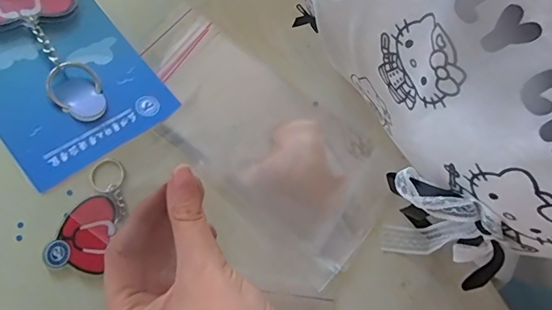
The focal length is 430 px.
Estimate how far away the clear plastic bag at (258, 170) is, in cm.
31.8
